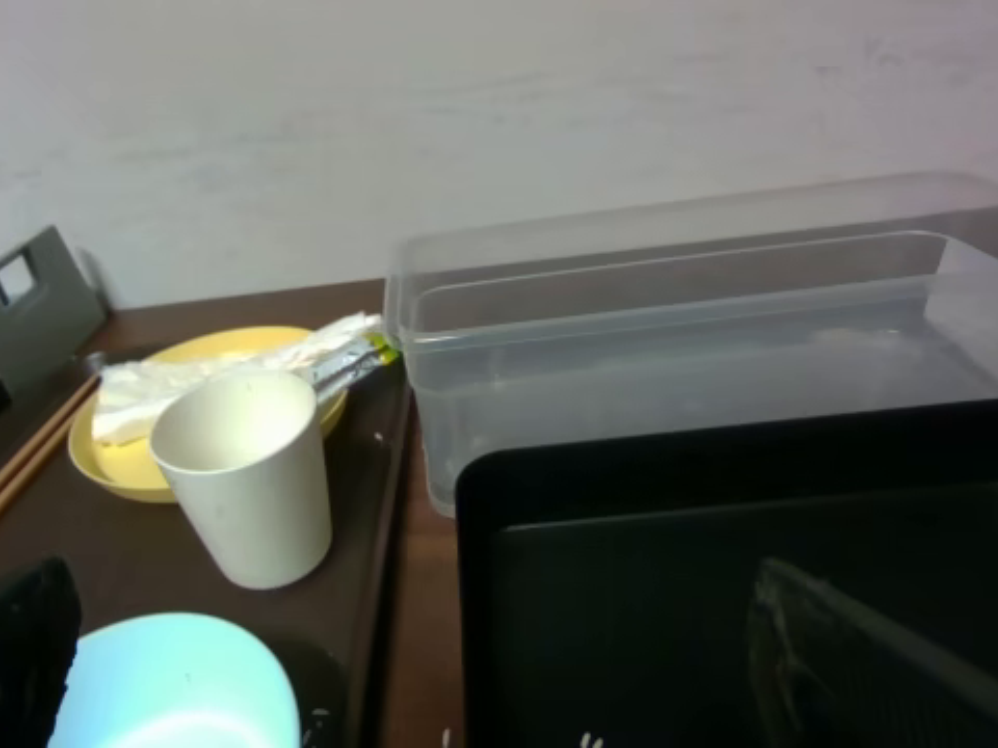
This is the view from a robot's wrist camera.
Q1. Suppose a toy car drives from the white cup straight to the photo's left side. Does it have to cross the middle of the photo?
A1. no

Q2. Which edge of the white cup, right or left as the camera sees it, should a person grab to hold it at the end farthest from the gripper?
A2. left

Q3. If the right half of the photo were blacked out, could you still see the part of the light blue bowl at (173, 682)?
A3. yes

